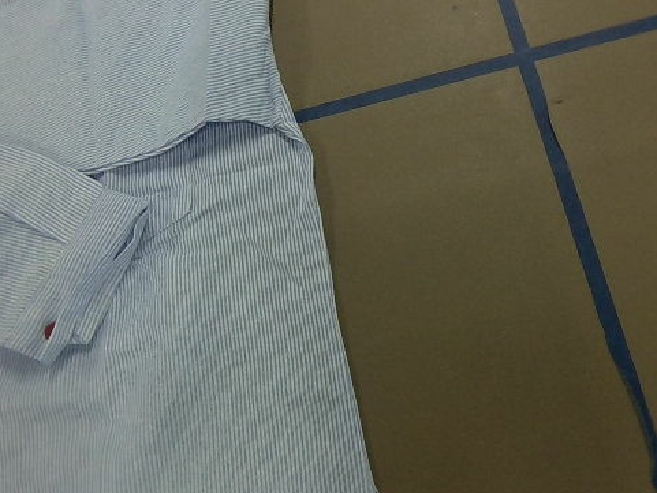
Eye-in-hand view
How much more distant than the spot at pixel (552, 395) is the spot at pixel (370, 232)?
around 52 mm
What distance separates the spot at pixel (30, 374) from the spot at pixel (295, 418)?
around 172 mm
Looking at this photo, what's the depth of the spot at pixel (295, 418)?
around 357 mm
